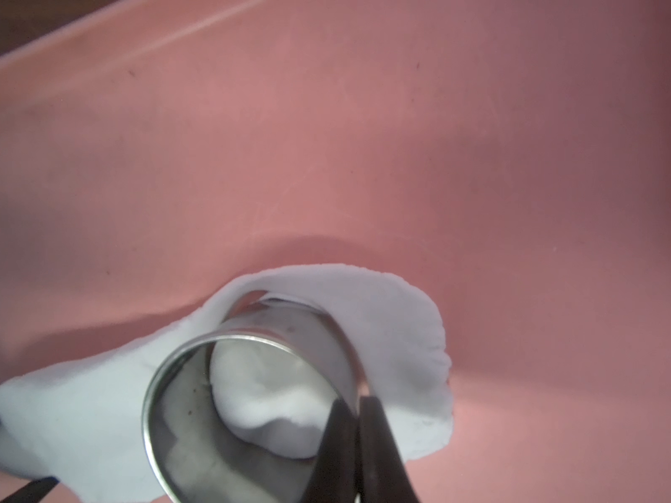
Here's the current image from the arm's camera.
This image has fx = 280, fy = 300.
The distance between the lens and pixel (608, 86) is 4.0in.
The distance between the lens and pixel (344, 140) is 4.4in.
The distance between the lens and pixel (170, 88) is 4.6in.
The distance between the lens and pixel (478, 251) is 4.4in.
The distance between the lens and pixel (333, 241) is 4.5in.
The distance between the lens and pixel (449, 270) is 4.5in.
